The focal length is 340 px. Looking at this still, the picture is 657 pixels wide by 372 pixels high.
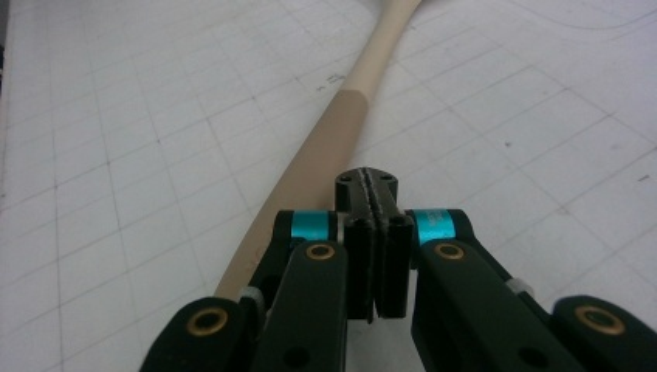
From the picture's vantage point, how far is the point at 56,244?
0.131m

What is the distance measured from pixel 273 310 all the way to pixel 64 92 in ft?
0.678

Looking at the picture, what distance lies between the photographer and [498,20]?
0.177 meters

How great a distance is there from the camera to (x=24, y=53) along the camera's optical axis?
21.7 cm

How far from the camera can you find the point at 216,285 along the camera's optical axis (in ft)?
0.371

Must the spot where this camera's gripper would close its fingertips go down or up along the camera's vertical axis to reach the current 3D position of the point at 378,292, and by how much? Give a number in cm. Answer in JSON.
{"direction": "down", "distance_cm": 1.7}

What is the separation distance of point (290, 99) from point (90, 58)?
13.9 cm

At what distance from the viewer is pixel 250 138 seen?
5.89 inches

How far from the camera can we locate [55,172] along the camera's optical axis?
153mm

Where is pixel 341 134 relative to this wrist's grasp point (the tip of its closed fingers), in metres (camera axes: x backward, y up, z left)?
(-0.013, 0.026, 0.004)

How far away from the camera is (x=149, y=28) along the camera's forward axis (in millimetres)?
215

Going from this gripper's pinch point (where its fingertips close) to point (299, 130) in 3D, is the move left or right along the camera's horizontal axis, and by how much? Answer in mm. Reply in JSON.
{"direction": "left", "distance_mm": 21}

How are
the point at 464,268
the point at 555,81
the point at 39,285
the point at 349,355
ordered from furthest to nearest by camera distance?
1. the point at 555,81
2. the point at 39,285
3. the point at 349,355
4. the point at 464,268

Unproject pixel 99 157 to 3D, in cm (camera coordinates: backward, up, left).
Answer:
(-15.5, 1.3, 10.6)

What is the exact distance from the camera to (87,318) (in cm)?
11.3

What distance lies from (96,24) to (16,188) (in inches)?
5.38

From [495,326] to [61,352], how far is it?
12.9 cm

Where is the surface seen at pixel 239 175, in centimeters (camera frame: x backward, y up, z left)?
(-13.8, 0.4, 3.6)

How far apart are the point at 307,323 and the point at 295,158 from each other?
0.078 meters

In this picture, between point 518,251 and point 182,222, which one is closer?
point 518,251

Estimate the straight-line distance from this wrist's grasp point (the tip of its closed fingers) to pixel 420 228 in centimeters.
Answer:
4.1

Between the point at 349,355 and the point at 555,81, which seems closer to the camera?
the point at 349,355

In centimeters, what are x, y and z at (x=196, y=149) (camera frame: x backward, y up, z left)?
(-15.0, 1.6, 5.9)

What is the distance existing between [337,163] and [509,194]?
6.3cm

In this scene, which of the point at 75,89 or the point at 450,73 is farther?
the point at 75,89

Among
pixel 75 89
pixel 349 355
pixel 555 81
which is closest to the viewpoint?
pixel 349 355

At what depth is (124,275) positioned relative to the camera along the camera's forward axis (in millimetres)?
120
